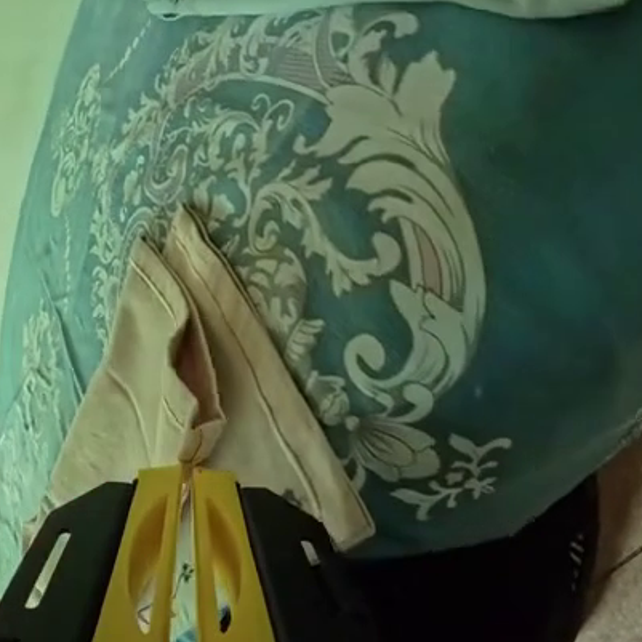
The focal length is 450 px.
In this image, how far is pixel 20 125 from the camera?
0.85 metres

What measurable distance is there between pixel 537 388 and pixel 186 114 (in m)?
0.31

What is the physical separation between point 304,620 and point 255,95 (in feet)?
0.95

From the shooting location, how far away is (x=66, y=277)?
1.921 ft

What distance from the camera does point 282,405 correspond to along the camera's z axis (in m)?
0.21

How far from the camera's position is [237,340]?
23.7 cm

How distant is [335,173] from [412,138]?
0.137 ft

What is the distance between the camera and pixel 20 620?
51 mm

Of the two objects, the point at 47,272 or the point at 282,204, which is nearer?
the point at 282,204

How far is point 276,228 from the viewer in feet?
0.79

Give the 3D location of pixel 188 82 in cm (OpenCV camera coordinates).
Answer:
(-9.2, -20.3, 35.4)

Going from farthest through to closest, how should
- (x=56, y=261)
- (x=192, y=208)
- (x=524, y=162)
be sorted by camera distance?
(x=56, y=261) > (x=192, y=208) > (x=524, y=162)

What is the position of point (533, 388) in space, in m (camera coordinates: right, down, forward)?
(0.087, 0.021, 0.179)

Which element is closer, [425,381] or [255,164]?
[425,381]

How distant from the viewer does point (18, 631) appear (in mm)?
49

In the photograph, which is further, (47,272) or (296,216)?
(47,272)

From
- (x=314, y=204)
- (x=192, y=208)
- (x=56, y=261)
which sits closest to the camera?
(x=314, y=204)

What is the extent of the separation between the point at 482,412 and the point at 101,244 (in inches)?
16.92

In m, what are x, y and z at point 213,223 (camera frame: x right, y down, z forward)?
(-0.065, -0.065, 0.293)

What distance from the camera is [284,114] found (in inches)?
9.96

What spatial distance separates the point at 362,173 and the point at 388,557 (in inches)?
7.69

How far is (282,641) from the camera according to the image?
0.204 feet

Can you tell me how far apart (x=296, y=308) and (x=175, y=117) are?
240mm
